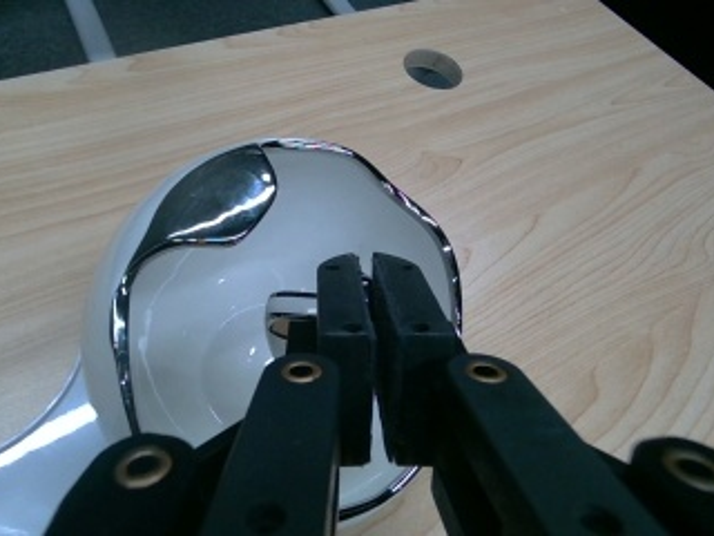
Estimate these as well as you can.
the point at 616,284 or the point at 565,61 farther away: the point at 565,61
the point at 690,197 depth from viewpoint: 38.0 centimeters
the point at 128,63 z distance from camera: 32.3 centimeters
the point at 585,170 depth estimate: 36.9 centimeters
the point at 242,123 depth value: 31.7 centimeters
estimated 3D distance, the point at 565,61 to the point at 242,123: 30.1 centimeters
the point at 300,182 distance to camera: 18.3 centimeters
